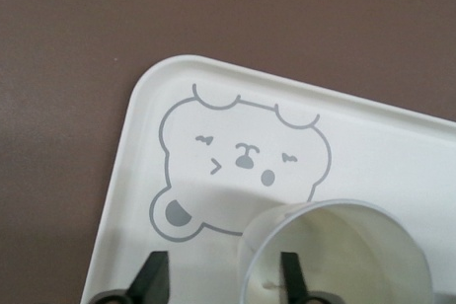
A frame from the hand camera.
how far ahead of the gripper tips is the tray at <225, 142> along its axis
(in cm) 6.4cm
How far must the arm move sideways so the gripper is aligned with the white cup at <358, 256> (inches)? 2.9in to the right
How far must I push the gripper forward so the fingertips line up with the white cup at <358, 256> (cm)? 5.0cm
